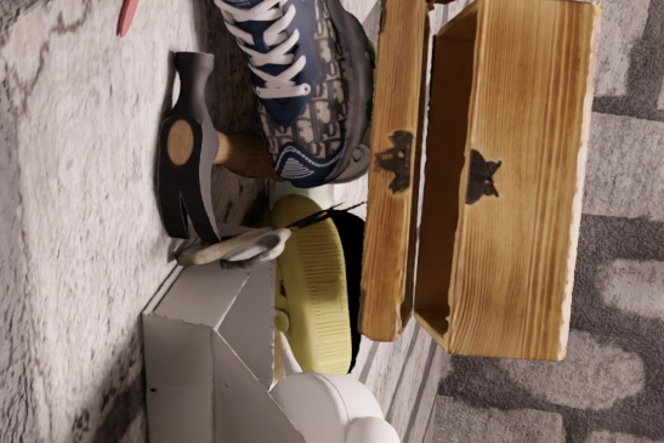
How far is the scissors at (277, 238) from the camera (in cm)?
86.3
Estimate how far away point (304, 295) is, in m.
1.044
